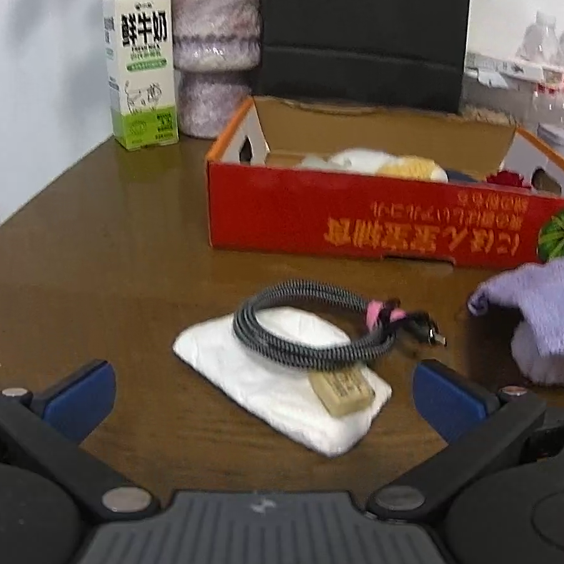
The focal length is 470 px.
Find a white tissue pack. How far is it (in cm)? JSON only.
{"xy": [267, 382], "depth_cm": 23.0}
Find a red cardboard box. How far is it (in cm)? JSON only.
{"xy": [404, 220], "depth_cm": 33.3}
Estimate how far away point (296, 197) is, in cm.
33.3
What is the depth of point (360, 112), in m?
0.518
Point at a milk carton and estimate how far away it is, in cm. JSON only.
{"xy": [139, 62], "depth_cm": 53.3}
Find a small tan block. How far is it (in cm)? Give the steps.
Location: (341, 391)
Opposite edges: (318, 397), (367, 379)
Apparent size = √((367 − 318)² + (397 − 379)²) = 52 px
True size ≈ 2.6 cm
Depth = focal length × true size ÷ apparent size = 470 × 2.6 ÷ 52 = 23.5 cm
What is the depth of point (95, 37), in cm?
67.6
